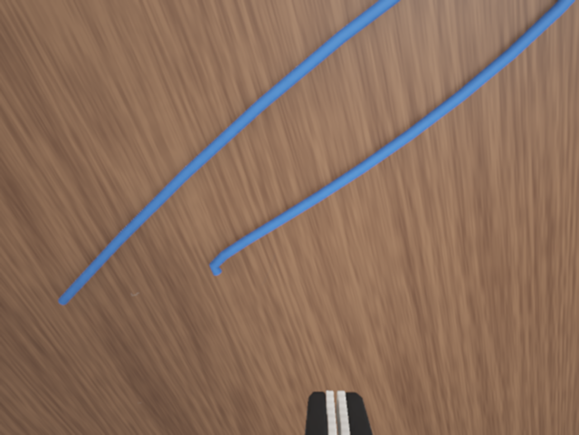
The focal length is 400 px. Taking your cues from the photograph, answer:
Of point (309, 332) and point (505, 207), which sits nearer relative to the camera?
point (505, 207)

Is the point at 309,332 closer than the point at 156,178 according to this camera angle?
No

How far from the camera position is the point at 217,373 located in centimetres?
23.8

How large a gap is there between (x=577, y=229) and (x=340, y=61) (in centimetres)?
13.9

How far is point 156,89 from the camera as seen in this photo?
162 millimetres

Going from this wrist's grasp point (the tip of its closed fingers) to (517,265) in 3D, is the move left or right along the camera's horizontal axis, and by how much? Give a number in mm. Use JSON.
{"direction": "right", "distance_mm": 102}

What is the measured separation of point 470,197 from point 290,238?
0.085 metres

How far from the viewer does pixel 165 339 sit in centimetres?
22.6

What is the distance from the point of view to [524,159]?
0.577ft

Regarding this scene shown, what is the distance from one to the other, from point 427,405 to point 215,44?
23.6 centimetres

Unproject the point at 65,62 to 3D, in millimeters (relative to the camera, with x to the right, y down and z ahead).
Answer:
(-87, -60, 158)

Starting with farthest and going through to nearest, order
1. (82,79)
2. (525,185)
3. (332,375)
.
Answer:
(332,375), (525,185), (82,79)

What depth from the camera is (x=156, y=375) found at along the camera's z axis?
0.239 m

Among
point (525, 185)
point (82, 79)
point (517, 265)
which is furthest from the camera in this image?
point (517, 265)

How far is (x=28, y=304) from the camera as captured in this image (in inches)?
8.44

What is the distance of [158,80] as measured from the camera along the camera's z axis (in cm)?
16.1

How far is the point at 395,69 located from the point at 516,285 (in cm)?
12.9

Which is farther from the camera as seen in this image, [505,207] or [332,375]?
[332,375]

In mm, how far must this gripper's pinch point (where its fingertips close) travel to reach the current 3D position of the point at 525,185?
135

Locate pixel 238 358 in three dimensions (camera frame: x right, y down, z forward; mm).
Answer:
(-29, 81, 233)

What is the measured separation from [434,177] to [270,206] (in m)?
0.075

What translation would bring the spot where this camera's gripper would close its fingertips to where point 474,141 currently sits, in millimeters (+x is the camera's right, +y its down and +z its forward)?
(67, -81, 65)

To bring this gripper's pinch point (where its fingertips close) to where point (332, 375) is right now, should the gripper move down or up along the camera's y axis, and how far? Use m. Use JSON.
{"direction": "down", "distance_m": 0.045}

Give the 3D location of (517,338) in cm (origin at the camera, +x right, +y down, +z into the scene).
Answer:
(12.7, 6.7, 22.5)

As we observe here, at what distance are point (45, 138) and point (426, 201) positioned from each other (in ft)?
0.555

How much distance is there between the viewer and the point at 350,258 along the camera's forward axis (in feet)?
0.657

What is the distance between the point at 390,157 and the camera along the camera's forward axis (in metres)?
0.176
